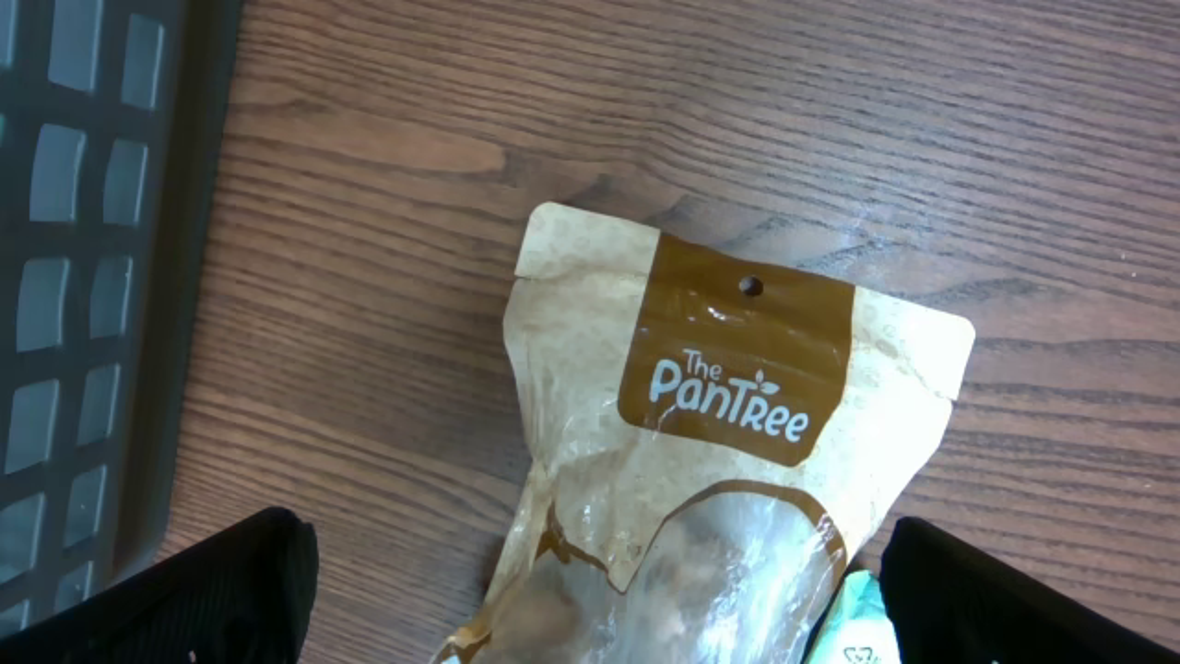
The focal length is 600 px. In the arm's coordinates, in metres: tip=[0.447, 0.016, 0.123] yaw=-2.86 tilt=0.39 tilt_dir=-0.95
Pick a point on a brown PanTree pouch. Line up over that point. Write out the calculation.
Brown PanTree pouch: pixel (740, 386)
Going straight down, the gripper lands at: (628, 420)
Offset right in the image ≈ 0.033 m
Offset up in the image ≈ 0.010 m
Image right, in the arm's axes = (cos(yaw), sin(yaw)) = (cos(-2.86), sin(-2.86)) = (-0.961, -0.278)
Image up, in the arm's axes = (-sin(yaw), cos(yaw)) = (0.278, -0.961)
Move = offset right * image right + offset up * image up = 0.033 * (-0.961, -0.278) + 0.010 * (0.278, -0.961) = (-0.029, -0.019) m
Target = tip + move = (0.447, 0.016) + (-0.029, -0.019) = (0.418, -0.003) m
Length of the move = sqrt((-0.029)^2 + (-0.019)^2) = 0.035 m
Lined up before moving (within 0.02 m)? 0.035 >= 0.02, so no
